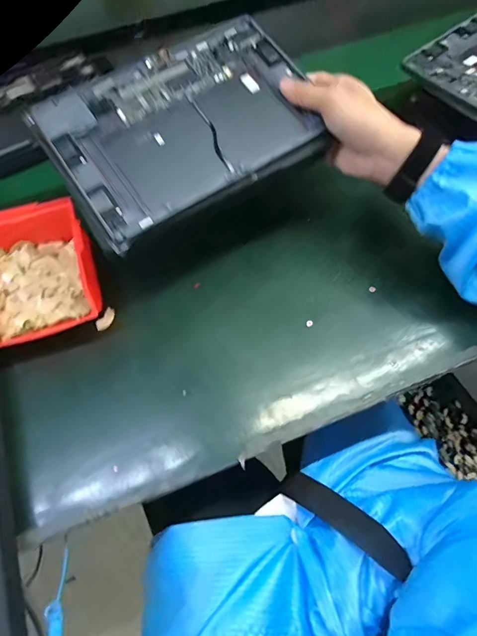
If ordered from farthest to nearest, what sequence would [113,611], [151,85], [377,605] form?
[113,611] > [151,85] > [377,605]

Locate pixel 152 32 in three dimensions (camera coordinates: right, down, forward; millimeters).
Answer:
(-149, -493, 682)

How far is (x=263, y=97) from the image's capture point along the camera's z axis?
15.78 inches

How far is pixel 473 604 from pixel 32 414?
372 millimetres

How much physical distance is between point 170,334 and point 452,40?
0.490 meters

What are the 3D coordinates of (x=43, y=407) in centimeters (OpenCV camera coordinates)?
(-18.8, 8.7, 38.3)

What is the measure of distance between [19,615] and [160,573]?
155 millimetres

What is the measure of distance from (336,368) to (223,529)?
20.7 cm

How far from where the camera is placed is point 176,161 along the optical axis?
370mm

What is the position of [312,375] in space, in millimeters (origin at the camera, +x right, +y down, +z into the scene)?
(73, 57, 391)

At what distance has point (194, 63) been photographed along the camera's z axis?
40.3cm

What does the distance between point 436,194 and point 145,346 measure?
31.4 cm

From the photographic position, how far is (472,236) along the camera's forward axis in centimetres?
35.1

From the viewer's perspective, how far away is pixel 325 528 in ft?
1.240

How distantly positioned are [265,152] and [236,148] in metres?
0.027

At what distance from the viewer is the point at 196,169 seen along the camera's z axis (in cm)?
36.8

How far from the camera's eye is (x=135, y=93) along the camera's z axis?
0.387 meters

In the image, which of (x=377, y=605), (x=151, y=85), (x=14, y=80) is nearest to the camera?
(x=377, y=605)

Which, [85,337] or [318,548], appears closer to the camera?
[318,548]

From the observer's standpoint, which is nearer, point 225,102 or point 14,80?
point 225,102

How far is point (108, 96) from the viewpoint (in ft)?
1.251

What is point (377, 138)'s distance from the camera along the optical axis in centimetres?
36.4

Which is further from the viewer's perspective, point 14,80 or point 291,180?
point 14,80
